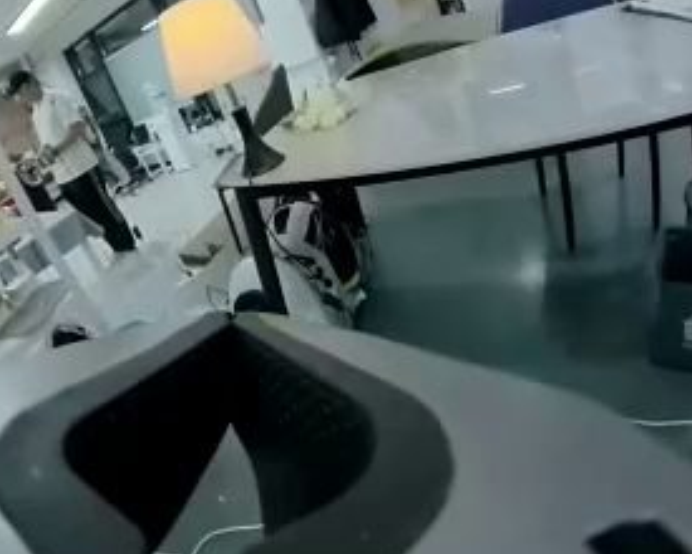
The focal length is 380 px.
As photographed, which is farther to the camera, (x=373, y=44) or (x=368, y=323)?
(x=373, y=44)

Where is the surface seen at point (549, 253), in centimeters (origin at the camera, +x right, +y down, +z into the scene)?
(69.6, -4.7, 133.8)

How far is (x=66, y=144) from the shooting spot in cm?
209.4

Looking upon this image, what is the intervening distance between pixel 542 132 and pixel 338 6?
10.285ft

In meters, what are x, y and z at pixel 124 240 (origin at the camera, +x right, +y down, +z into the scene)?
(-1.751, -0.201, 2.762)

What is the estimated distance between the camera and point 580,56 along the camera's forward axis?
637mm

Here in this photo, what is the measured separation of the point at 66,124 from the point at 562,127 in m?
2.814

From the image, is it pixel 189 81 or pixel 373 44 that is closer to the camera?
pixel 189 81

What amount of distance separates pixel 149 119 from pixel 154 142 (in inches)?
14.39

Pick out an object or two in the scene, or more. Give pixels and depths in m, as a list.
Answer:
- lamp (212, 46): 0.532 m

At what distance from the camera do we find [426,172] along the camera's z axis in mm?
571

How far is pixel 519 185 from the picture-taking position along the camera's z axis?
1.670m

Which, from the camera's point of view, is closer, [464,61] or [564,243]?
[464,61]

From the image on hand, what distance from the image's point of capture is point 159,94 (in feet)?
13.802

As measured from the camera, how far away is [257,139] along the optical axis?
715 mm

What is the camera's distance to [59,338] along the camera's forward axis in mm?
1154

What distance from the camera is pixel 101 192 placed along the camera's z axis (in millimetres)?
2466

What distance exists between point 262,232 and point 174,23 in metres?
0.488
